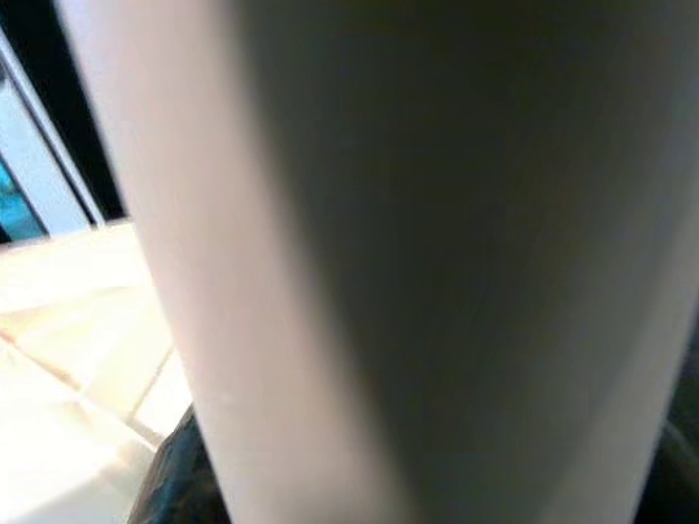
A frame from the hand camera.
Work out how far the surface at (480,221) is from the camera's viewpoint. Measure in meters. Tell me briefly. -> About 0.043 m.
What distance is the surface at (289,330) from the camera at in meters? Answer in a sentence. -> Its depth is about 0.049 m.
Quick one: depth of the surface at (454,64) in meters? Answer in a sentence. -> That's 0.040 m.
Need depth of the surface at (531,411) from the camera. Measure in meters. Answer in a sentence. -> It's about 0.051 m away.
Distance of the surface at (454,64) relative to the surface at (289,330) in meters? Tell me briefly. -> approx 0.027 m
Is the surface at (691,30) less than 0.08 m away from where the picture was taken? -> Yes
